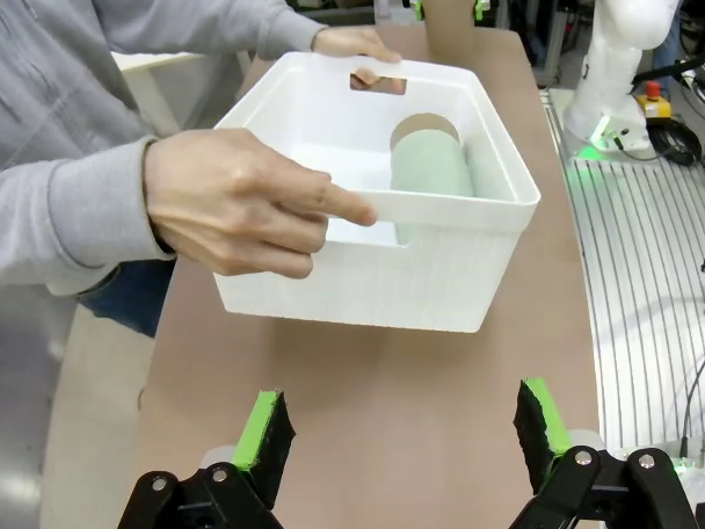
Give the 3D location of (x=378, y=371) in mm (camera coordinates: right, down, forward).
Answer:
(31, 130, 500)

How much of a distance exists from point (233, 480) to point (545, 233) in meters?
0.575

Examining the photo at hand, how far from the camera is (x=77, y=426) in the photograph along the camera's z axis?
4.630 ft

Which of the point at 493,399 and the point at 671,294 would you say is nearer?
the point at 493,399

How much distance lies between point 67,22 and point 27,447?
1.892 metres

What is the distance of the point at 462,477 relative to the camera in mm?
425

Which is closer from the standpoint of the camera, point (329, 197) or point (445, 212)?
point (329, 197)

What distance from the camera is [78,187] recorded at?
22.7 centimetres

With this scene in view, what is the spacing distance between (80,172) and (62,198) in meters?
0.023

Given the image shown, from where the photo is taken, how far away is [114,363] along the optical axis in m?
1.532

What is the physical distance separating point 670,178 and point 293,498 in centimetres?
97.7

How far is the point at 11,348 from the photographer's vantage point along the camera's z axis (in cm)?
163.2

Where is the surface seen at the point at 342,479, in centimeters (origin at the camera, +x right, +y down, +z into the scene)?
(-1.2, 24.7, 44.1)

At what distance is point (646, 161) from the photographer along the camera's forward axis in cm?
78.1

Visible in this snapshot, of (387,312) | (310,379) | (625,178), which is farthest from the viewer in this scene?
(625,178)

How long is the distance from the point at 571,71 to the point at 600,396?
6.741 feet

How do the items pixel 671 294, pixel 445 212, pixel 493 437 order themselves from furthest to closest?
pixel 671 294 > pixel 493 437 > pixel 445 212

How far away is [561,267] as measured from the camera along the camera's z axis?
0.536 m

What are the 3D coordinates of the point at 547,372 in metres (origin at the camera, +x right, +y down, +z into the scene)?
(0.240, 0.133, 0.469)

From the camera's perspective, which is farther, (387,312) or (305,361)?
(305,361)

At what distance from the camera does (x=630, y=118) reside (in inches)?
29.13

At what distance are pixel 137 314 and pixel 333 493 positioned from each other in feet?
1.789

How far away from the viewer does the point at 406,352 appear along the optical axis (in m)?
0.509
